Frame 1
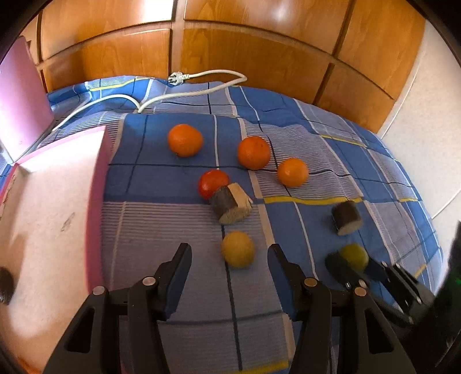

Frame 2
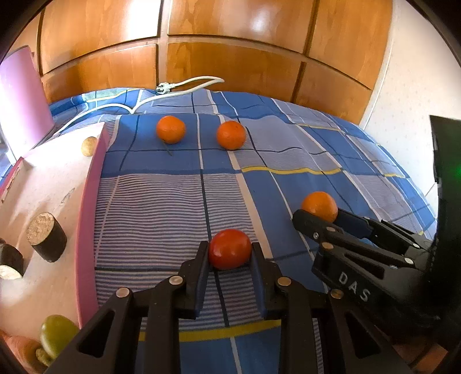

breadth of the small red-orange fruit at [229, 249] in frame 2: 2.7 cm
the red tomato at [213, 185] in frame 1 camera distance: 15.4 cm
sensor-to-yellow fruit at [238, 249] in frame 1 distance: 12.5 cm
